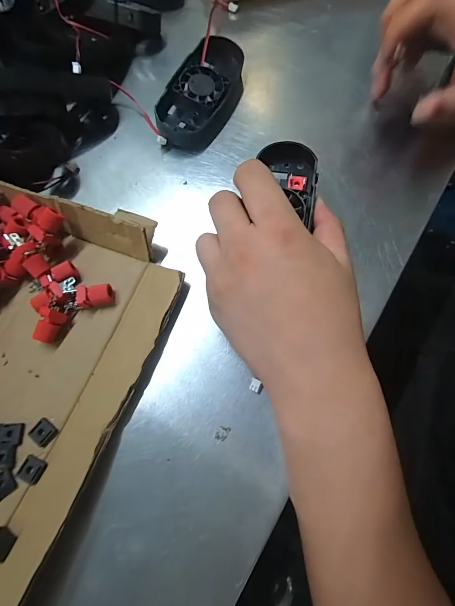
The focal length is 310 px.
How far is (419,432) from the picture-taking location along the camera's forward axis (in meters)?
0.425

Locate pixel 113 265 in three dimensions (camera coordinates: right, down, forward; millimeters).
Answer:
(-89, -29, 243)

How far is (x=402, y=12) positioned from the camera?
0.691 feet

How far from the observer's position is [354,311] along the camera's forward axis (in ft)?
0.558

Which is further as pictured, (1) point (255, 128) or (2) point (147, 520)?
(1) point (255, 128)

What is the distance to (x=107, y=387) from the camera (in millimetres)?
291

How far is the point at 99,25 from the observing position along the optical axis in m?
0.292

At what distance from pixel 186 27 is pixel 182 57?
2.8 centimetres

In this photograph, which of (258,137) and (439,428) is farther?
(439,428)

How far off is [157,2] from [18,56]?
6.76 inches

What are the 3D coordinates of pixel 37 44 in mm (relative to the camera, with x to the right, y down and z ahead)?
(-164, -223, 270)

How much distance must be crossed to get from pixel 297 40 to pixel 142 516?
474mm

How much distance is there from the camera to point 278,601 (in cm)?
77.7

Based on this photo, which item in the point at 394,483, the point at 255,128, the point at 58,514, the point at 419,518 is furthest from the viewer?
the point at 419,518

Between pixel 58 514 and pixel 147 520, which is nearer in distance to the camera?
pixel 58 514

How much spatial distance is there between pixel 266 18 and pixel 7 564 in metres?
0.501

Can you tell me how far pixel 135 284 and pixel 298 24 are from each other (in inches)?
12.66

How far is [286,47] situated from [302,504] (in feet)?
1.321

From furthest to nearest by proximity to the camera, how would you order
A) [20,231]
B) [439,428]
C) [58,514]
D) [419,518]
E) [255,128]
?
[439,428]
[419,518]
[255,128]
[20,231]
[58,514]

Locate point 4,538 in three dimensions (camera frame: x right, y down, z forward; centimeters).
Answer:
(-12.8, 13.5, 17.9)

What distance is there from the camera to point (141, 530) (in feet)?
0.808

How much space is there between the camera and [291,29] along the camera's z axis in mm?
325

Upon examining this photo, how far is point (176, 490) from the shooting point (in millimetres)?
289
